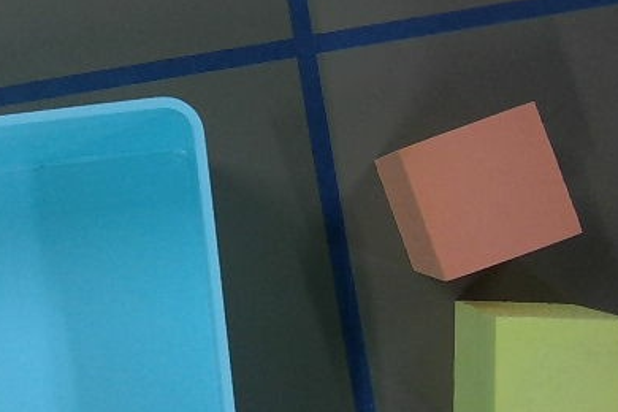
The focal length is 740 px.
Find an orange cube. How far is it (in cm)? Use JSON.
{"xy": [477, 192], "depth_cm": 32.2}
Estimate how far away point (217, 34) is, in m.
0.38
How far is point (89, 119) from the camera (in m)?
0.29
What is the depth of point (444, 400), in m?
0.38
